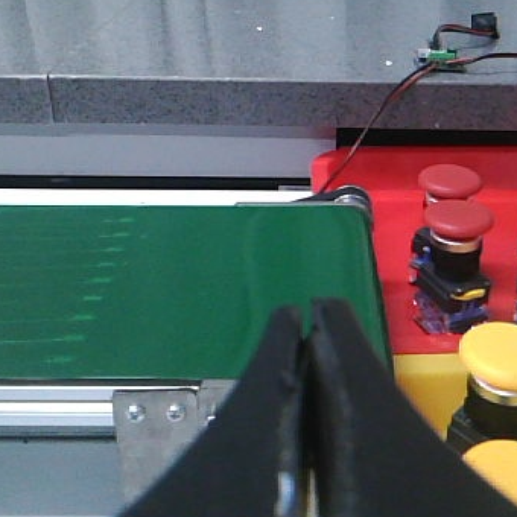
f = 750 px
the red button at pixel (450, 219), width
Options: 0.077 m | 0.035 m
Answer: 0.035 m
